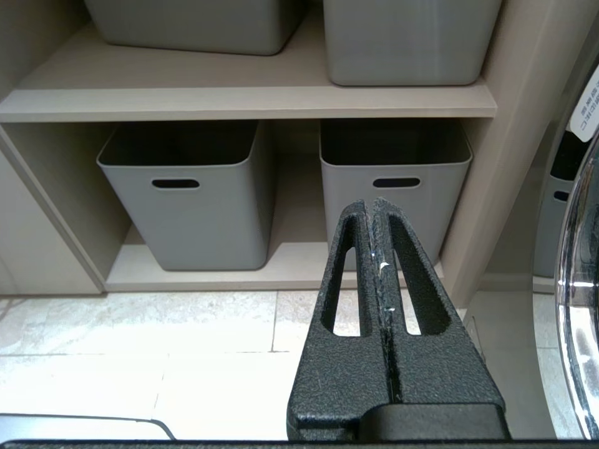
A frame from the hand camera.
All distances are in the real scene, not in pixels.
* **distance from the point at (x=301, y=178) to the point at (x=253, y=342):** 46.4 cm.
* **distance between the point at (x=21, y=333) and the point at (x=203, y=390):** 41.3 cm.
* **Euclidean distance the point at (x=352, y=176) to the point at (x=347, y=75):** 16.2 cm.
